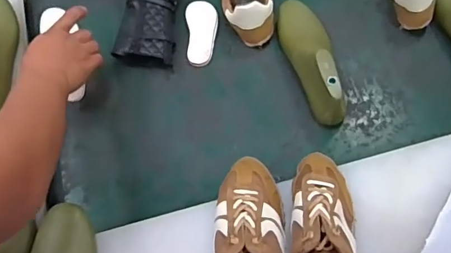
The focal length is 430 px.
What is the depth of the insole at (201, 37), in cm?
79.3
